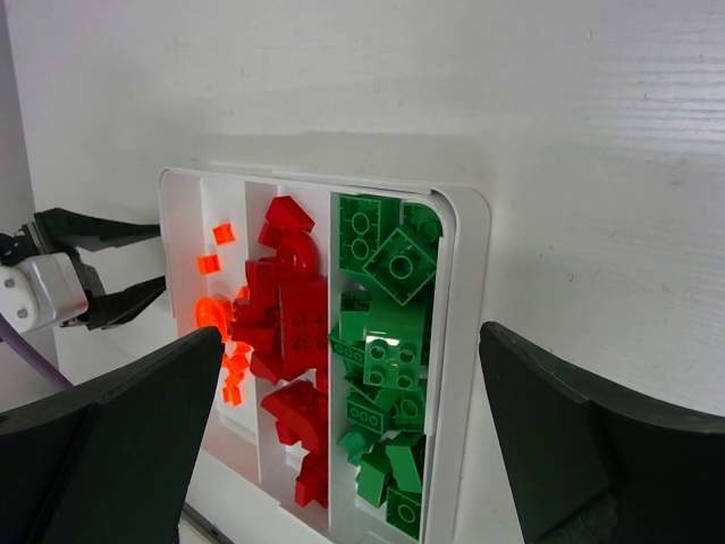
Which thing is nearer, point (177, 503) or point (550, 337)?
point (177, 503)

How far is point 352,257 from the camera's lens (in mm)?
287

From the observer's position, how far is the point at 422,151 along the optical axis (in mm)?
274

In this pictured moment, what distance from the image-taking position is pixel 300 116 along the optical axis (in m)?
0.325

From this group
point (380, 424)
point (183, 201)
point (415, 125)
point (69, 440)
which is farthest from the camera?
point (183, 201)

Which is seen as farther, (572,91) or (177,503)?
(572,91)

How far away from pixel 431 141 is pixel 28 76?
1.936ft

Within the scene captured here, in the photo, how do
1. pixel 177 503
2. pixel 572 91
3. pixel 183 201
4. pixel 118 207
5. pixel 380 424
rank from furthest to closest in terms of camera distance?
pixel 118 207
pixel 183 201
pixel 380 424
pixel 572 91
pixel 177 503

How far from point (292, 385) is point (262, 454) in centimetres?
7.7

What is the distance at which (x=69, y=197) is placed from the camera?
0.578m

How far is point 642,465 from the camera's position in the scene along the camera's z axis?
60 mm

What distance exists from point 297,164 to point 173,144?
16.2cm

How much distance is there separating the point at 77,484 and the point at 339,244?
0.718ft

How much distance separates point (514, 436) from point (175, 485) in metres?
0.087

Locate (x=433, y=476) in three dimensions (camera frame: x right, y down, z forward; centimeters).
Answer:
(4.3, 12.2, 26.5)

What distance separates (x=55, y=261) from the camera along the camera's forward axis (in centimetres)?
28.6

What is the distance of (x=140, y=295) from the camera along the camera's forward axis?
0.383 meters

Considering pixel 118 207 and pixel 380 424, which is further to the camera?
pixel 118 207

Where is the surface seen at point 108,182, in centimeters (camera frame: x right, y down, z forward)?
(-29.0, -10.2, 51.0)

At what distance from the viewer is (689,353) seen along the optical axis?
213 mm

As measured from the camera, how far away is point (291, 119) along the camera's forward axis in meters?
0.331

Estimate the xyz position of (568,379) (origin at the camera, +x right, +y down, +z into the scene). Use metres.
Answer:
(0.043, 0.022, 0.092)

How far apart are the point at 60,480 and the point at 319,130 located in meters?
0.280
